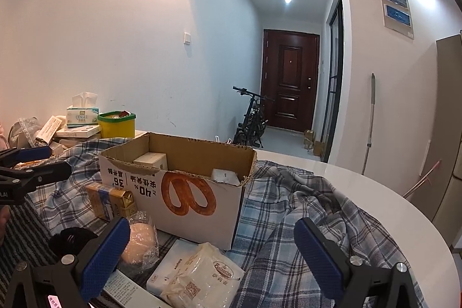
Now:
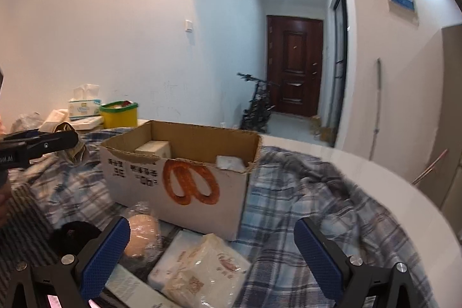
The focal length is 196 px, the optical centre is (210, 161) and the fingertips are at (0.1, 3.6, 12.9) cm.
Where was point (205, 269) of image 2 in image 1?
[202, 275]
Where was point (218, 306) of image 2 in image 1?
out of view
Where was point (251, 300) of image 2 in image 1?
[245, 306]
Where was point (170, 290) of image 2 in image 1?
[168, 294]
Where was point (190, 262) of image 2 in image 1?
[187, 268]
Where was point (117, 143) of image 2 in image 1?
[117, 154]
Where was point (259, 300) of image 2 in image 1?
[253, 306]
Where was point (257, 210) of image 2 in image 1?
[250, 222]
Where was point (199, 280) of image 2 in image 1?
[196, 285]
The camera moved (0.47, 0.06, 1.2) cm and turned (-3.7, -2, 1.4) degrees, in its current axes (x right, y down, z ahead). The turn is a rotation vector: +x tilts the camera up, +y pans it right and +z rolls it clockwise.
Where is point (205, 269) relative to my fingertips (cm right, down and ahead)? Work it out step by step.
Same point in image 1: (202, 275)
Lens distortion: too large to triangulate
Depth by eye ≈ 14.8 cm
Right of the camera ≈ -0.4 cm
Down from the camera ≈ 9.1 cm
Offset = (right, down, depth) - fingertips = (-0.4, 9.1, 14.8) - (0.1, 3.6, 12.9) = (-0.5, 5.5, 1.9) cm
Would the fingertips close on that exact spot? no
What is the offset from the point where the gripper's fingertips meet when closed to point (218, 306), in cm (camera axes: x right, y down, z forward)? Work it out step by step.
Same point in image 1: out of view, so can't triangulate
Depth by eye ≈ 12.7 cm
Right of the camera ≈ 0.7 cm
Down from the camera ≈ 11.8 cm
Offset = (right, down, depth) - fingertips = (0.7, 11.8, 12.7) - (0.1, 3.6, 12.9) = (0.6, 8.2, -0.2) cm
Would the fingertips close on that exact spot? no
